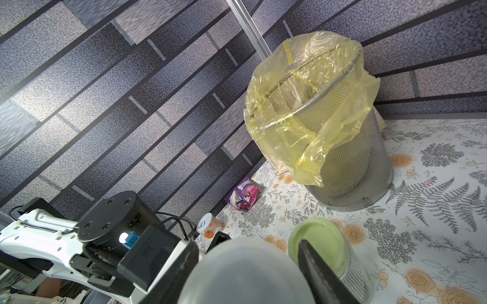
axial distance tip to the lime-lidded jar: 0.118 m
left/right shift for the lime-lidded jar: 0.105 m right
gripper lateral delta to the yellow bag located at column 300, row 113: 0.078 m right
the yellow bag forward distance from tips along the gripper's pointing direction: 0.188 m
